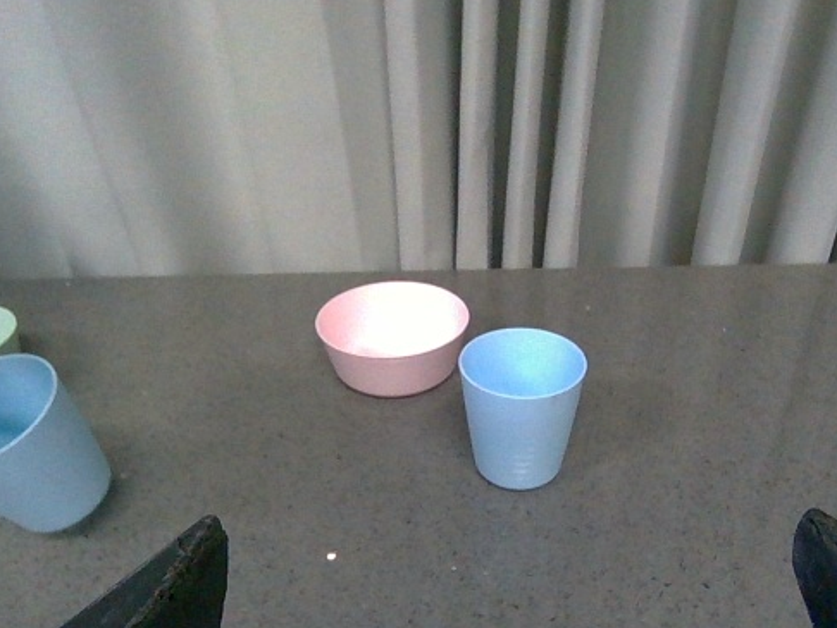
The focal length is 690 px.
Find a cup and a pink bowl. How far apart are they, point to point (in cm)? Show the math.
Cup: at (522, 374), depth ≈ 45.5 cm
Pink bowl: at (391, 334), depth ≈ 59.6 cm
Offset in the image plane ≈ 10.5 cm
Depth offset = 59.6 − 45.5 = 14.1 cm
Straight-line distance = √(offset in the image plane² + depth offset²) = √(10.5² + 14.1²) = 17.6 cm
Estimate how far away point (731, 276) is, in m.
0.705
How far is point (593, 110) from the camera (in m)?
0.631
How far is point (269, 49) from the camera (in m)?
0.599
